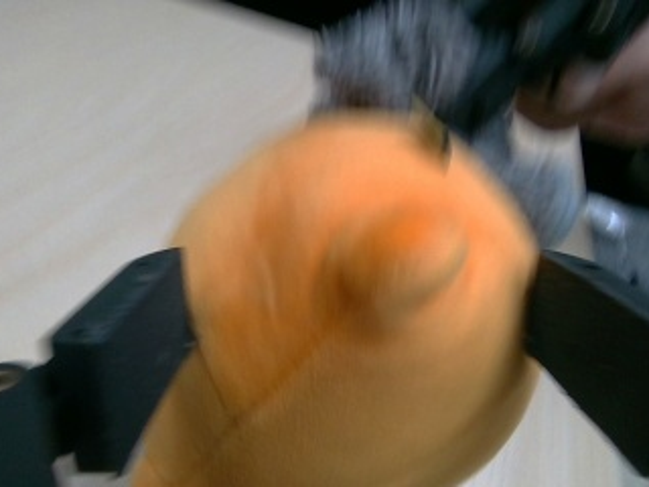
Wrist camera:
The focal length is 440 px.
Looking at this photo, what's the depth of the spot at pixel <396, 238>?
[a] 28.8 centimetres
[b] 15.3 centimetres
[c] 8.1 centimetres
[c] 8.1 centimetres
Which is the more faraway one, the spot at pixel <110, 388> or the spot at pixel <138, 126>?
[a] the spot at pixel <110, 388>
[b] the spot at pixel <138, 126>
[b] the spot at pixel <138, 126>
distance camera the spot at pixel <516, 287>
[a] 4.5 centimetres
[b] 1.1 centimetres
[c] 2.2 centimetres
[d] 9.3 centimetres
[d] 9.3 centimetres
